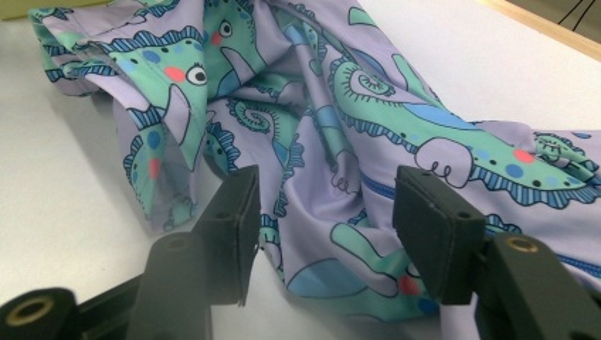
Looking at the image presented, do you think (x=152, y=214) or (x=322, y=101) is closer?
(x=152, y=214)

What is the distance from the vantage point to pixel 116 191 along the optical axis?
0.155 meters

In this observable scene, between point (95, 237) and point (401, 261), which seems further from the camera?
point (95, 237)

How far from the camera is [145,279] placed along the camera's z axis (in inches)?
2.23

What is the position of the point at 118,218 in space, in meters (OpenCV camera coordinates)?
(-0.087, 0.024, 0.146)

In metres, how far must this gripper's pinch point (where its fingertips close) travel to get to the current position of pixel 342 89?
0.051

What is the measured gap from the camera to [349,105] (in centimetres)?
13.1

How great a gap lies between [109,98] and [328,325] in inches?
7.27

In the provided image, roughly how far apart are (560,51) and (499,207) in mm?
284

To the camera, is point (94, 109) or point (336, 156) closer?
point (336, 156)

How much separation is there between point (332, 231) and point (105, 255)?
10.6 centimetres

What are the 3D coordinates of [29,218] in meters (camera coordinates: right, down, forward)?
(-0.127, 0.023, 0.143)

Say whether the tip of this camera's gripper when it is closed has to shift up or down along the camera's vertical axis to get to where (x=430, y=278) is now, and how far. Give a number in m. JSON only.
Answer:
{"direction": "down", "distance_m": 0.020}

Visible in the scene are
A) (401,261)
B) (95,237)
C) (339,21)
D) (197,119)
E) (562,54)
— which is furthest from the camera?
(562,54)

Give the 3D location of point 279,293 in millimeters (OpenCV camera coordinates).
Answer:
(-9, 54, 132)

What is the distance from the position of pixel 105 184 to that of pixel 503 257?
170mm

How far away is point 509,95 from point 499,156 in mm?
170

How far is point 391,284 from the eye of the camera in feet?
0.296

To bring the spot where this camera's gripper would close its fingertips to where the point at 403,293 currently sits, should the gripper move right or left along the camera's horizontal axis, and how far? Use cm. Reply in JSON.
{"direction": "right", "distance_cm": 2.2}

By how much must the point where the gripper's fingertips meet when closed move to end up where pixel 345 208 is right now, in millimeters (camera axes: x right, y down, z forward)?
(9, 9, 7)

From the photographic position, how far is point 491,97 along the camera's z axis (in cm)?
23.1

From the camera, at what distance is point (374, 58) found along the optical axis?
0.161 m

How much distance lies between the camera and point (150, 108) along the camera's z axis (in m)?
0.101

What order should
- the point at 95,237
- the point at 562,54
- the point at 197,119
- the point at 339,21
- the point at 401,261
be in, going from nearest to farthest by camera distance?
the point at 401,261 < the point at 197,119 < the point at 95,237 < the point at 339,21 < the point at 562,54

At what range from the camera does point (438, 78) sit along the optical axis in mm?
239

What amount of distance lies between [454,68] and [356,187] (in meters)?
0.183

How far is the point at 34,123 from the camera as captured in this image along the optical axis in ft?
0.582
